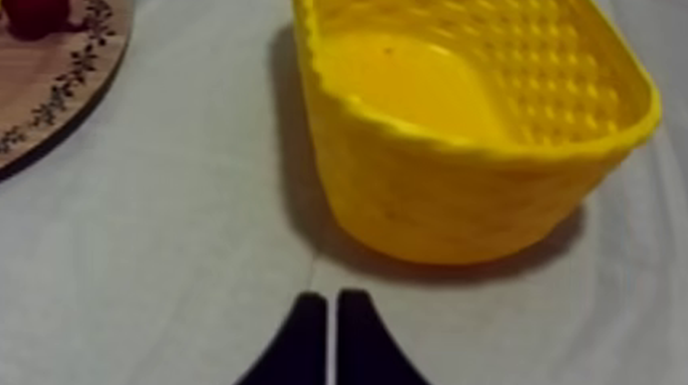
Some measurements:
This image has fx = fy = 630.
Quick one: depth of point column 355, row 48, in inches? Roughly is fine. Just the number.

17

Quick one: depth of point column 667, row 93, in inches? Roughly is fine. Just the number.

19

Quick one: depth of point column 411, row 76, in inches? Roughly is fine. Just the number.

16

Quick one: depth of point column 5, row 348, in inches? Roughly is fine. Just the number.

10

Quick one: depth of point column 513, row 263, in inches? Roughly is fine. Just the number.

13

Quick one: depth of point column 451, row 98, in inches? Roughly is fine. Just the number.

16

